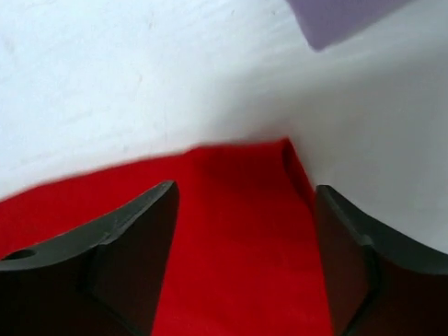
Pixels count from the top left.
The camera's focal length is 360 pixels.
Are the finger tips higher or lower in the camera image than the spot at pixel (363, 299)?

higher

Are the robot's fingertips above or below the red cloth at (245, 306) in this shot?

above

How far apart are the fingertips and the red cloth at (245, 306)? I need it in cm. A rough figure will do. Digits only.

11

